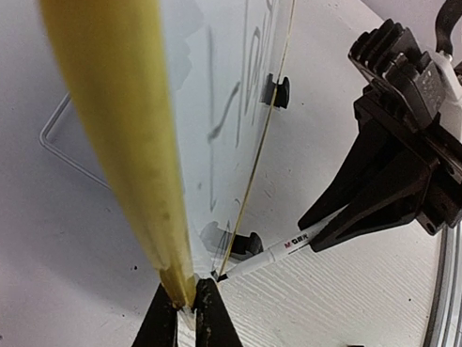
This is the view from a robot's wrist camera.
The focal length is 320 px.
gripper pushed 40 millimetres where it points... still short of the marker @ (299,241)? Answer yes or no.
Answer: Yes
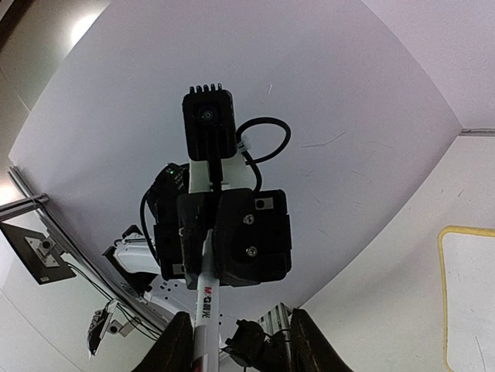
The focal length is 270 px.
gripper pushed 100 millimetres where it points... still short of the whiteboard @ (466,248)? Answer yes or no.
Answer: No
